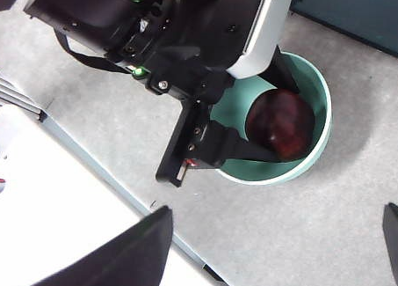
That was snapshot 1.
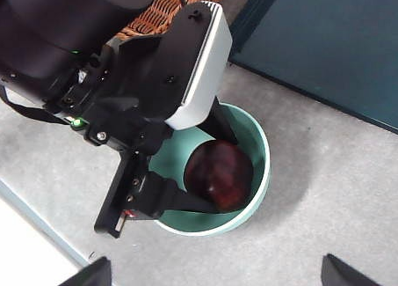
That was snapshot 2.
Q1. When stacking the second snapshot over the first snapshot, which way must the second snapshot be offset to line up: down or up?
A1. Up.

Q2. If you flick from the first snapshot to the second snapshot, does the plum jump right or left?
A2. Left.

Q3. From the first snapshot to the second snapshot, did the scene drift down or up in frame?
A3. Down.

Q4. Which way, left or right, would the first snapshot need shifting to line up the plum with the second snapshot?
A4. Left.

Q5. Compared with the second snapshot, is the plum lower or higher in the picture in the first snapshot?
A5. Higher.

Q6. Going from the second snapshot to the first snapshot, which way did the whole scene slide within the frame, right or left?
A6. Right.

